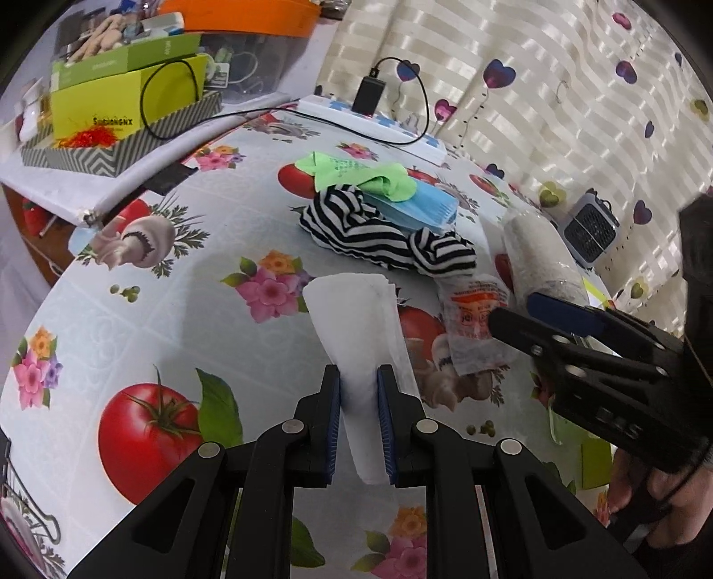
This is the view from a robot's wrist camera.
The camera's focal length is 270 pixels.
the surface at (559,353) camera range - 9.6 centimetres
measured depth of the surface at (353,371) - 11.6 centimetres
the surface at (192,136) to the surface at (259,279) straight line - 25.1 centimetres
viewer distance to the surface at (371,393) - 11.5 centimetres
